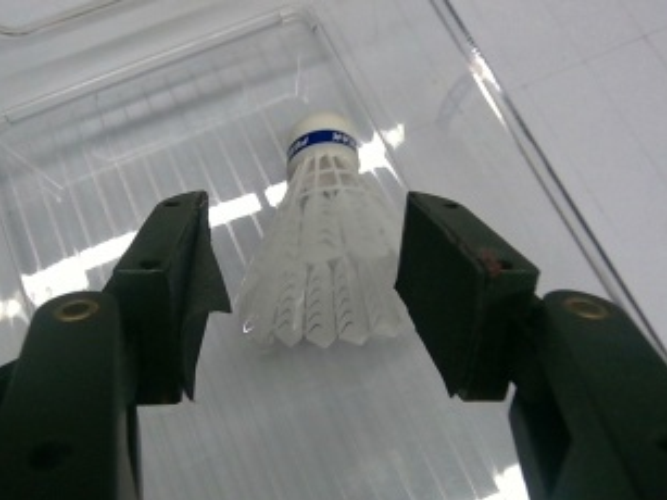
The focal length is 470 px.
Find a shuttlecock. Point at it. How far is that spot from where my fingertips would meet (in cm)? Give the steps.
Where the fingertips would meet: pixel (304, 240), depth ≈ 10.8 cm
Shuttlecock: pixel (318, 298), depth ≈ 17.2 cm
Ahead = object depth − fingertip depth = 17.2 − 10.8 = 6.4 cm
Right of the fingertips ≈ 0.8 cm
Down from the fingertips ≈ 1.8 cm
Distance = √(ahead² + right² + down²) = √(6.4² + 0.8² + 1.8²) = 6.7 cm
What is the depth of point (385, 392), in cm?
16.9
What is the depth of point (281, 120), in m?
0.195
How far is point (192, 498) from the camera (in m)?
0.160
